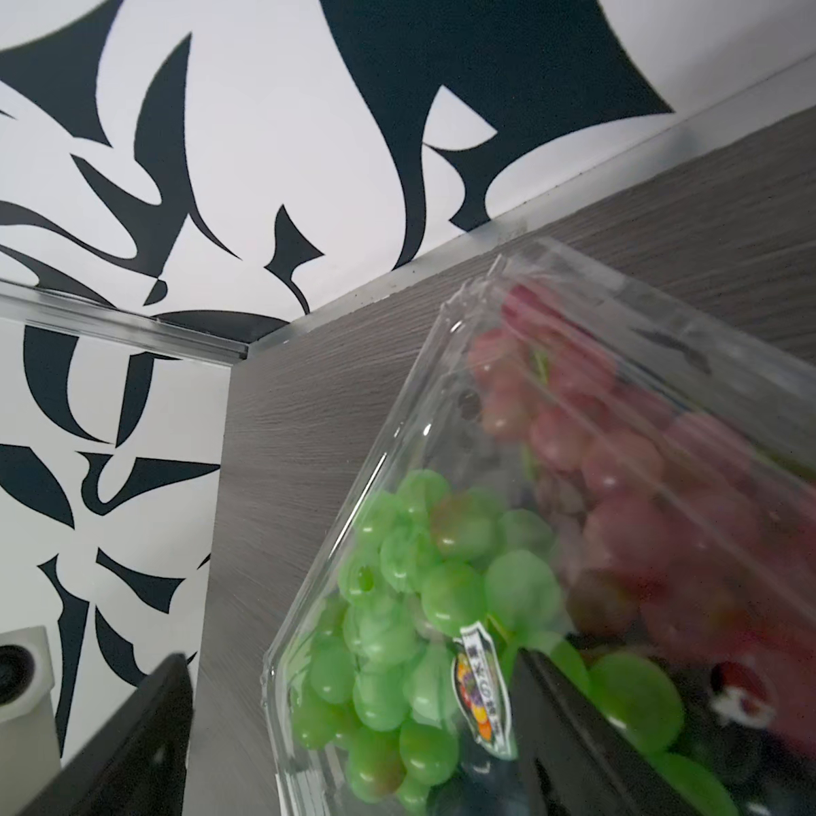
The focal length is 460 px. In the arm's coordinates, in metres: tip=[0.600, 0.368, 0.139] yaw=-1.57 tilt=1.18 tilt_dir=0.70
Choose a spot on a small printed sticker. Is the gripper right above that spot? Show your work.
Small printed sticker: at (481, 677)
Going straight down, the gripper lands at: (365, 672)
Offset right in the image ≈ 0.001 m
Offset up in the image ≈ -0.004 m
Image right, in the arm's axes = (cos(yaw), sin(yaw)) = (cos(-1.57), sin(-1.57)) = (0.001, -1.000)
Image up, in the arm's axes = (-sin(yaw), cos(yaw)) = (1.000, 0.001)
Move = offset right · image right + offset up · image up = 0.001 · (0.001, -1.000) + (-0.004) · (1.000, 0.001) = (-0.004, -0.001) m
Goal = tip + move = (0.600, 0.368) + (-0.004, -0.001) = (0.596, 0.367) m
Distance to move = √((-0.004)² + (-0.001)²) = 0.004 m
Lined up (within 0.02 m)? 0.004 < 0.02, so yes
